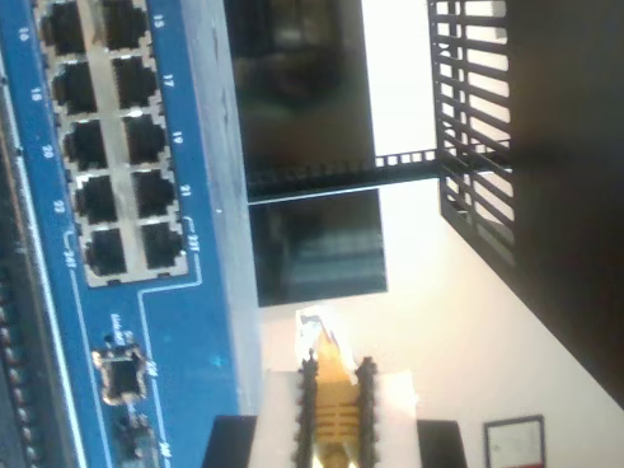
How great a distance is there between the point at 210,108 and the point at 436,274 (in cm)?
280.4

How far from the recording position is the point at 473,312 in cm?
305.5

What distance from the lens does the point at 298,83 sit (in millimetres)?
1791

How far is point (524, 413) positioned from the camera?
11.034 ft

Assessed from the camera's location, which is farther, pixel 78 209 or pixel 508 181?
pixel 508 181

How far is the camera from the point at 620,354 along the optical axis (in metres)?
0.33

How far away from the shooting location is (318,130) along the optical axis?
1824 mm

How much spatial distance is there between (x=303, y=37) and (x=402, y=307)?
149.0cm

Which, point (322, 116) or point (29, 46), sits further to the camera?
point (322, 116)

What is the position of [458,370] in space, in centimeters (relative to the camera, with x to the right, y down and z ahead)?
(59.7, 55.8, 315.7)

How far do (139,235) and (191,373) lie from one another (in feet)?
0.14

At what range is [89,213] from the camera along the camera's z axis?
199 millimetres

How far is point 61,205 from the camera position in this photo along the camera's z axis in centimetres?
19.7

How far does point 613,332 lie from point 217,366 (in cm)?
19.5

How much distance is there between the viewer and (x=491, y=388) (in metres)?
3.23

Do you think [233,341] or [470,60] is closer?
[233,341]

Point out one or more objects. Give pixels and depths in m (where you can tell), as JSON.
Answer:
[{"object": "blue port-lined switch", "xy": [139, 108], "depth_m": 0.192}, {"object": "thin yellow network cable", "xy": [333, 407]}]

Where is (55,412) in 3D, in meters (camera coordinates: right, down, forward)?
(-0.065, 0.045, 0.202)
